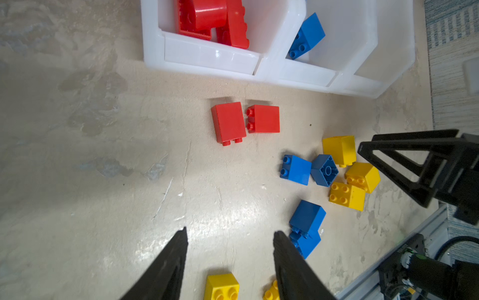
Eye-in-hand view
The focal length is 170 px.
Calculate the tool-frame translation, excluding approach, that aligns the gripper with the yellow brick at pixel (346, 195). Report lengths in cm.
Right: 17.9 centimetres, then down: 9.1 centimetres.

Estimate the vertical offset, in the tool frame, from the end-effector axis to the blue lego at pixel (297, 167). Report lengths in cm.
Down: 3.9 centimetres.

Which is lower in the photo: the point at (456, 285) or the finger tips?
The point at (456, 285).

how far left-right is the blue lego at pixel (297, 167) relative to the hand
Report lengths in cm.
Right: 9.1 centimetres.

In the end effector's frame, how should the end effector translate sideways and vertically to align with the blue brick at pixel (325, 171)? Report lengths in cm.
Right: 13.9 centimetres, then down: 5.4 centimetres.

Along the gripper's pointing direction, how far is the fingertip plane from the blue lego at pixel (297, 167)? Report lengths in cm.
~12.9 centimetres.

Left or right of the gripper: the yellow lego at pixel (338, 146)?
Right.

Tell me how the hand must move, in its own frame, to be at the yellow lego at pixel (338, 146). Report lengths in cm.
Right: 16.4 centimetres, then down: 2.7 centimetres, then forward: 16.2 centimetres.

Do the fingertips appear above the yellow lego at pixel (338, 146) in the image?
No.

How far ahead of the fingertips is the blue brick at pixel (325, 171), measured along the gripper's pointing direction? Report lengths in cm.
~14.1 centimetres.

